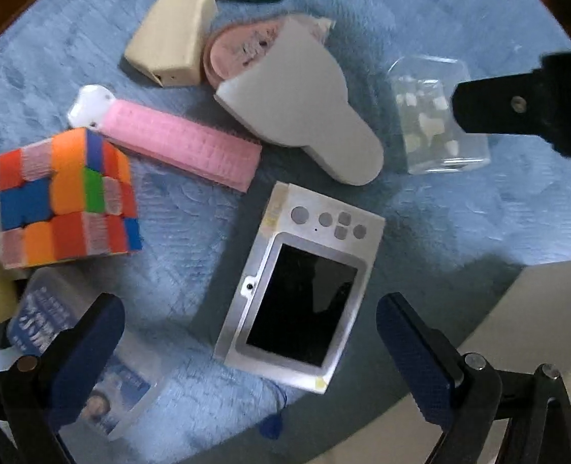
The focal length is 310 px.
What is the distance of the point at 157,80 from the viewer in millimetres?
147

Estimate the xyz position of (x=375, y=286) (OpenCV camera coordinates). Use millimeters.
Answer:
(47, 28, 156)

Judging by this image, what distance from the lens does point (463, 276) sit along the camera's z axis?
0.159m

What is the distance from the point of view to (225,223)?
0.153 m

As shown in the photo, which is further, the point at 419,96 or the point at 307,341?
the point at 419,96

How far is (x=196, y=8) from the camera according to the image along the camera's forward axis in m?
0.132

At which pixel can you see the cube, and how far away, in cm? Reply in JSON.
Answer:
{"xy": [68, 198], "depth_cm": 10.2}

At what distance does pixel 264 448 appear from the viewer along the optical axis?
0.150m

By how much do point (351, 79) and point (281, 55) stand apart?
0.169 ft

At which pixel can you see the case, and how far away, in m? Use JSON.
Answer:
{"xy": [185, 142], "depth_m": 0.135}

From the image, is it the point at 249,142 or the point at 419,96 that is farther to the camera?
the point at 419,96

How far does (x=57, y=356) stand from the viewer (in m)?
0.063

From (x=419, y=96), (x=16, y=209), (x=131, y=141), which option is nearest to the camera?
(x=16, y=209)

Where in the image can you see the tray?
(551,356)

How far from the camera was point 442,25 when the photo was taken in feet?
0.536

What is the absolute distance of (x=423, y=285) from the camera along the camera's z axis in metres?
0.158

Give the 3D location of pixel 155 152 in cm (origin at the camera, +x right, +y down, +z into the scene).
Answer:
(-6.2, -3.8, 13.7)

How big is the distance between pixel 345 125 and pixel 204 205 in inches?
3.16

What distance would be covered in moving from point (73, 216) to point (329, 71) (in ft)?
0.426

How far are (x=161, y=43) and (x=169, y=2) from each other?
3.1 centimetres
